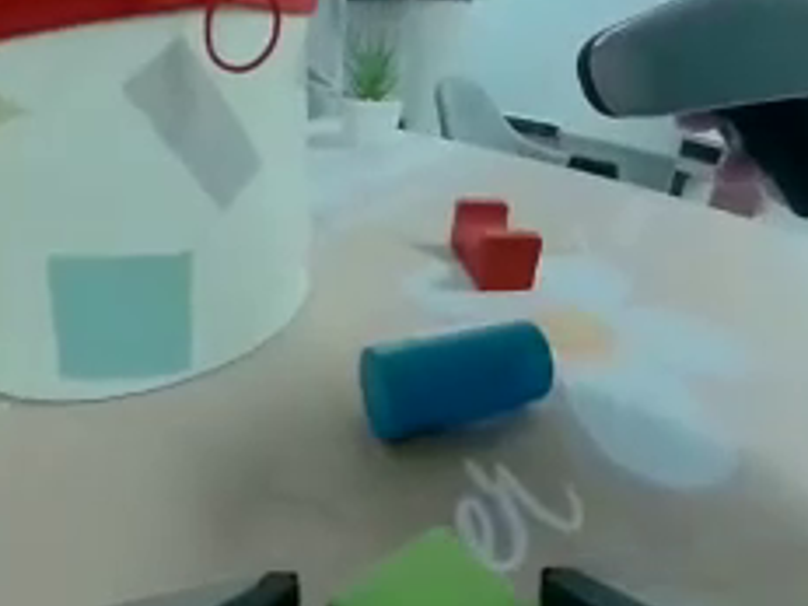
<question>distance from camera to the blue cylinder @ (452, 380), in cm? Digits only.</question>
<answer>16.7</answer>
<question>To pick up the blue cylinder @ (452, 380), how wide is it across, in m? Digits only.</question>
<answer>0.029</answer>
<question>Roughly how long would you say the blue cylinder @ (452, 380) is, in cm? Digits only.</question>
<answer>6.4</answer>
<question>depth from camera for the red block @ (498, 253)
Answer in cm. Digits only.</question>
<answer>26.1</answer>
